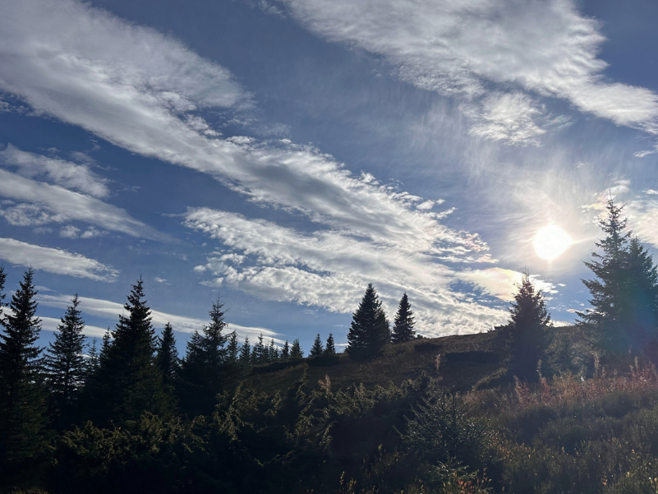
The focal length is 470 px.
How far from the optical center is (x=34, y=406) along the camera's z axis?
87.2ft

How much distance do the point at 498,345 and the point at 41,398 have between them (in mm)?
27736

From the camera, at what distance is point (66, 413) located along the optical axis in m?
31.7

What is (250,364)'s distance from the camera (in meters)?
41.1

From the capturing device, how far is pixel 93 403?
28.2 m

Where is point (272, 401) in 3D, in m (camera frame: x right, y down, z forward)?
(-1.36, 3.88, 12.08)

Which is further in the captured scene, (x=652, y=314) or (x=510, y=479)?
(x=652, y=314)

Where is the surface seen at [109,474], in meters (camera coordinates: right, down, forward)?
(-3.82, 4.03, 8.86)

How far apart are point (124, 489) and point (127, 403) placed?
19.3 m

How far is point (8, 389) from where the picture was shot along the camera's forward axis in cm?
2667

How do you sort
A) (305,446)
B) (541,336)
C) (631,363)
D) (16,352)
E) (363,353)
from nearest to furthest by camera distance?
1. (305,446)
2. (631,363)
3. (541,336)
4. (16,352)
5. (363,353)

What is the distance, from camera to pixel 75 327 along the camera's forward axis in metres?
37.6

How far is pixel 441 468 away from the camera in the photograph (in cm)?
790

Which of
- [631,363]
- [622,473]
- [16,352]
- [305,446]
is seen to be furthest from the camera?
[16,352]

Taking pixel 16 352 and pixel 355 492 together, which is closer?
pixel 355 492

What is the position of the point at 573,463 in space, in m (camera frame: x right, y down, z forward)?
(4.18, 3.70, 7.61)

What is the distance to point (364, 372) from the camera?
33.6 metres

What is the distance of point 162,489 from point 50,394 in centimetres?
2925

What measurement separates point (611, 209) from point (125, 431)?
27.2 m

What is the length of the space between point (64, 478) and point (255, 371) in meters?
31.8

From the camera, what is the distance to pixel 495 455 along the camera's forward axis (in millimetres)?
8711

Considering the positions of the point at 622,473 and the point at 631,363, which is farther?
the point at 631,363

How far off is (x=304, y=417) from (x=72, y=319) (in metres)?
31.9
